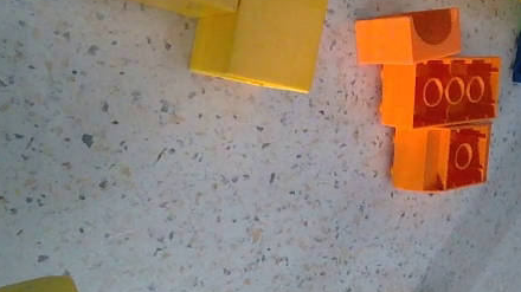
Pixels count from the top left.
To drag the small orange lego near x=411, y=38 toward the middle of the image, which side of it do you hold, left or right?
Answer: Left
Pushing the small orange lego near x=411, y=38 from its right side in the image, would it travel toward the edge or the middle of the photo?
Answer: The middle
